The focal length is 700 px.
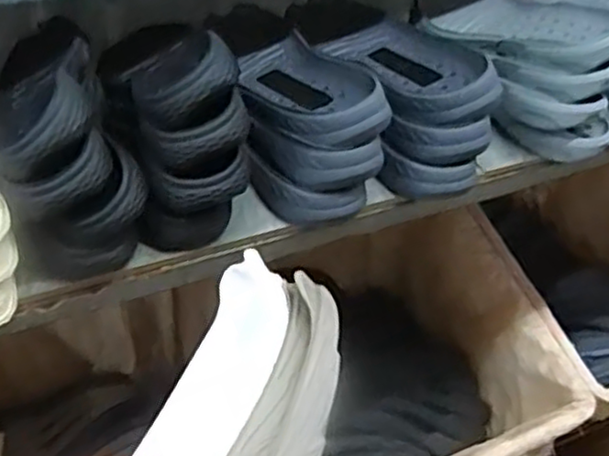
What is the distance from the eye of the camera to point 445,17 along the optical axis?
0.893 meters

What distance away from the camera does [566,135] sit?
2.493ft

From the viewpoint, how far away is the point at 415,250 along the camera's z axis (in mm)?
1346

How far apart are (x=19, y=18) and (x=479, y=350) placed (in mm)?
930

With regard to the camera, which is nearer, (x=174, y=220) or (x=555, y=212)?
(x=174, y=220)

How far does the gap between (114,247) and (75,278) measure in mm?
53

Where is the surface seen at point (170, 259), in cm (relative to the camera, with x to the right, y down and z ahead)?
(-12.0, 2.8, 62.2)

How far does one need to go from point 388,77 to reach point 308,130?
0.176 metres

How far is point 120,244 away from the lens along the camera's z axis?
0.563 metres

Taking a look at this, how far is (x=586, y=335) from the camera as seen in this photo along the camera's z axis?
1415mm

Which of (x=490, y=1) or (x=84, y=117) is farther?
(x=490, y=1)

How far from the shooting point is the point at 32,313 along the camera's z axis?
58.1cm

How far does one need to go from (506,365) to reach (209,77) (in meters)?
0.877

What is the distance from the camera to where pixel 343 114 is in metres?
0.603

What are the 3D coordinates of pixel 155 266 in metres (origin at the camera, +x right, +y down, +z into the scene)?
(-0.133, 0.034, 0.617)

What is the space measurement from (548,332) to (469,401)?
0.226 meters

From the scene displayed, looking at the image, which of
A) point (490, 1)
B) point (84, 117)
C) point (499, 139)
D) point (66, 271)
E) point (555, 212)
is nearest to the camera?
point (84, 117)

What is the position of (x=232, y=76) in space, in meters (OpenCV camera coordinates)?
(-0.057, -0.120, 0.552)

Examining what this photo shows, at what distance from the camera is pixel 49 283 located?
580 millimetres

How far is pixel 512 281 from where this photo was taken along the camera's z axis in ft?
4.031

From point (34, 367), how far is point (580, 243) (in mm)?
1253

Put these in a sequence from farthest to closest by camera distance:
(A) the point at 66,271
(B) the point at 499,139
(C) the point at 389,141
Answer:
(B) the point at 499,139 → (C) the point at 389,141 → (A) the point at 66,271
